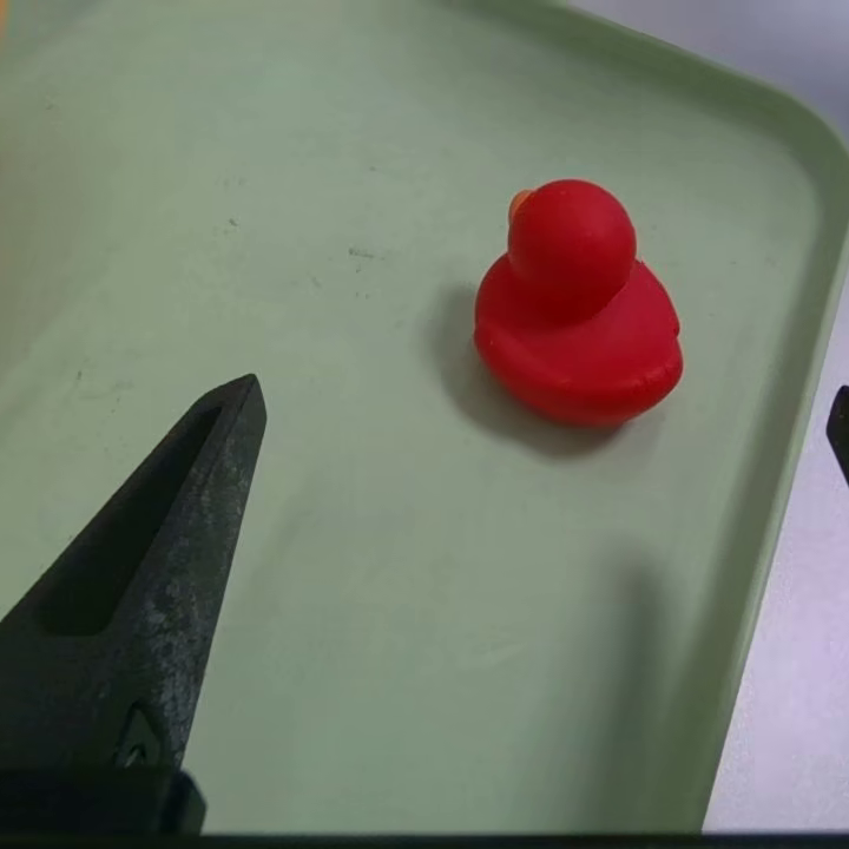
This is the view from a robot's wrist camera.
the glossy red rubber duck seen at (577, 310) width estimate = 4.3 cm.
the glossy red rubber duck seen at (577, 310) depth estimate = 15.8 cm.
